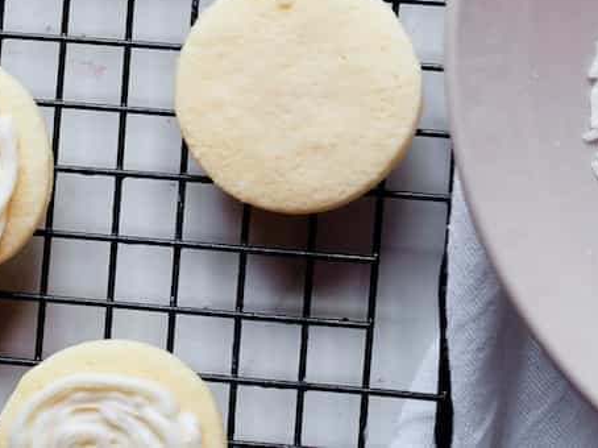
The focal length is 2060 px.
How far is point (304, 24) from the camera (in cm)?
43.4
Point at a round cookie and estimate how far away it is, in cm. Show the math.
Position in the image: (298, 91)
Endpoints: (177, 88), (419, 96)
Size in pixels = sqrt((419 - 177)^2 + (96 - 88)^2) = 242 px
Real size ≈ 5.1 cm
Distance = focal length * real size / size in pixels = 2060 * 5.1 / 242 = 43.4 cm
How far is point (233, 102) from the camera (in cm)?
43.5
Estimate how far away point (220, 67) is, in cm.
43.6
